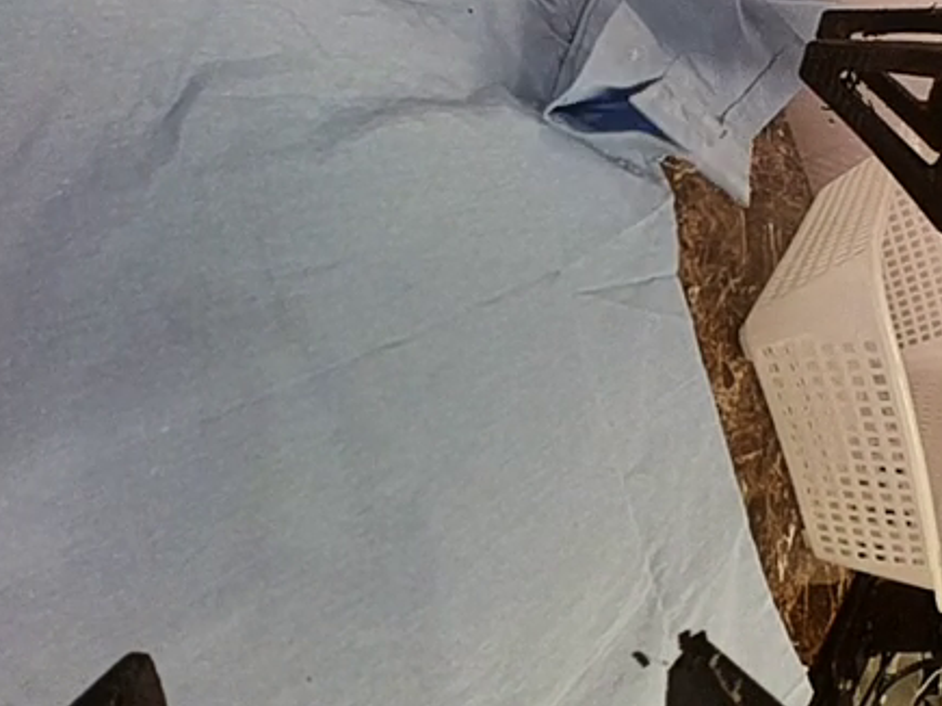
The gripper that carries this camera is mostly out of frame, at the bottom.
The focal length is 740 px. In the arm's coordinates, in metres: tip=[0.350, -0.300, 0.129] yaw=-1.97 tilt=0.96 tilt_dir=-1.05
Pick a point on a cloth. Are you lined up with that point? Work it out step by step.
Cloth: pixel (200, 315)
Going straight down, the gripper lands at: (139, 605)
Error right in the picture ≈ 0.014 m
Error up in the picture ≈ 0.080 m
Picture right, in the arm's axes = (cos(yaw), sin(yaw)) = (cos(-1.97), sin(-1.97)) = (-0.389, -0.921)
Picture up, in the arm's axes = (-sin(yaw), cos(yaw)) = (0.921, -0.389)
Move = error right · picture right + error up · picture up = 0.014 · (-0.389, -0.921) + 0.080 · (0.921, -0.389) = (0.068, -0.044) m
Goal = tip + move = (0.350, -0.300) + (0.068, -0.044) = (0.418, -0.344) m
Distance to move = √(0.068² + (-0.044)²) = 0.081 m
Lined up (within 0.02 m)? 0.081 ≥ 0.02, so no
